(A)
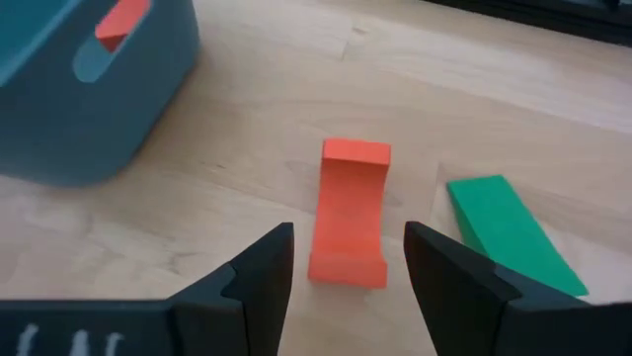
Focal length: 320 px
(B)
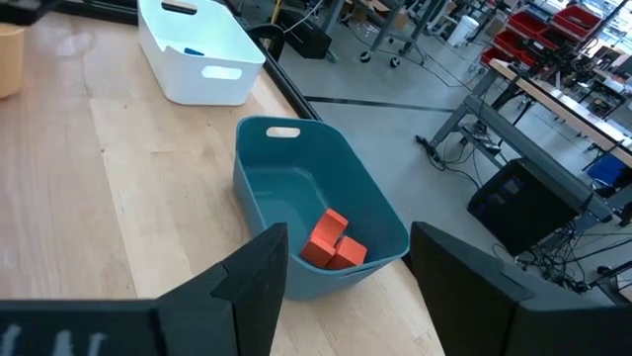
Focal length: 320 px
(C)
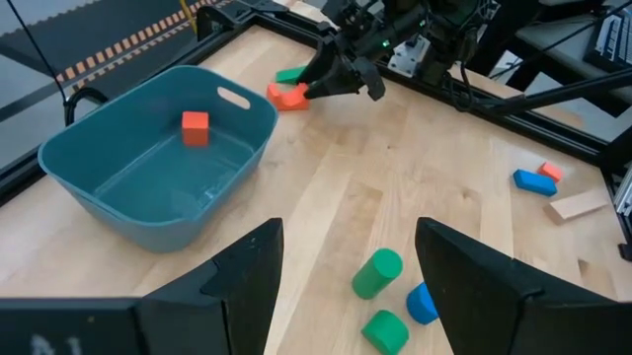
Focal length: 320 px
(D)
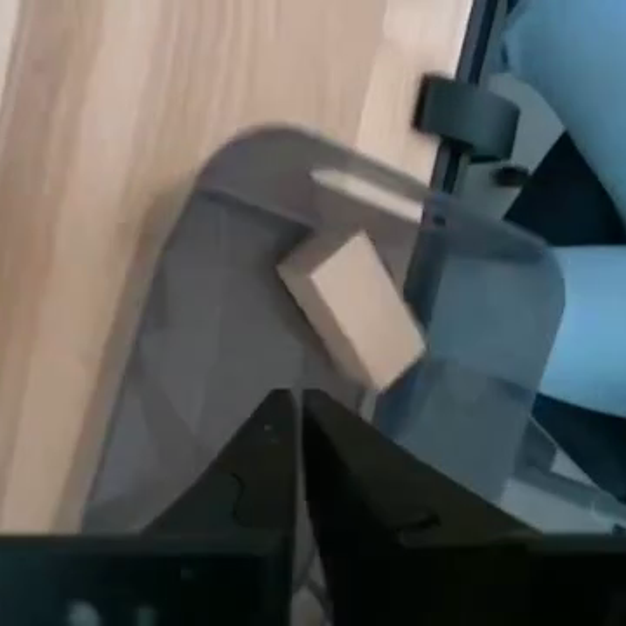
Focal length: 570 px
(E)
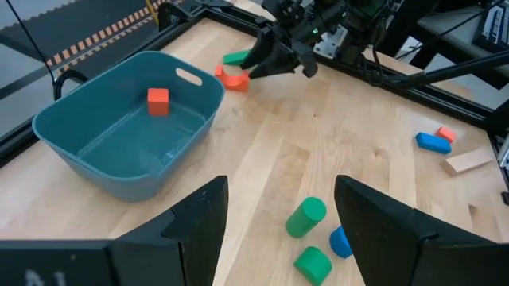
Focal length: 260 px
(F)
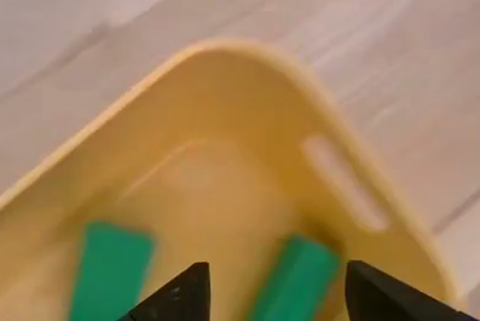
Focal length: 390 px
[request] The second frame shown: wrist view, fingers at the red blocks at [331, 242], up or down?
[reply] down
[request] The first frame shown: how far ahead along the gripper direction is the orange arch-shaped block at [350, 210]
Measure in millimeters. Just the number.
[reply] 34
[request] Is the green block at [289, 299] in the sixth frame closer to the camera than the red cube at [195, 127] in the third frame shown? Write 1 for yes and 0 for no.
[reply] 1
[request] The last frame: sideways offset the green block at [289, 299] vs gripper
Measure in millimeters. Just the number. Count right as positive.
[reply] +14
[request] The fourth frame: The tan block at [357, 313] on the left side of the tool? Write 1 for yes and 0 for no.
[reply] 0
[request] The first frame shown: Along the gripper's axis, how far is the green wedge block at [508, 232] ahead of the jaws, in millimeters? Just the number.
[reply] 25
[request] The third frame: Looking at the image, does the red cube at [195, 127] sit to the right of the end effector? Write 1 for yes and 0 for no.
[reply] 0
